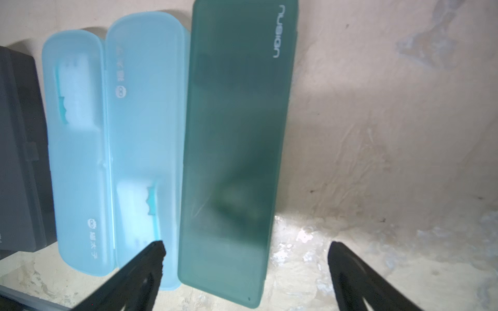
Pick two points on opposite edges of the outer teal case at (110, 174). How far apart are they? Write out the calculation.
Physical span ≈ 22.1 cm
Endpoints: (106, 274), (117, 21)
Span in pixels = √((117 - 106)² + (274 - 21)²) = 253 px
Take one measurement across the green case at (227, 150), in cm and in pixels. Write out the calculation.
Physical span ≈ 7.2 cm
Endpoints: (184, 148), (280, 154)
Span in pixels = √((280 - 184)² + (154 - 148)²) = 96 px
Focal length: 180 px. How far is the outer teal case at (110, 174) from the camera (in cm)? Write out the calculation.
Depth = focal length × physical span / span in pixels = 180 × 22.1 / 253 = 15.7 cm
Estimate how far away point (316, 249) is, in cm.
13.8
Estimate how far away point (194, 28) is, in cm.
12.3
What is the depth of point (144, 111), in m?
0.144
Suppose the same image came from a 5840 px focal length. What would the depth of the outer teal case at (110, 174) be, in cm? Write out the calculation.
Depth = focal length × physical span / span in pixels = 5840 × 22.1 / 253 = 510.1 cm
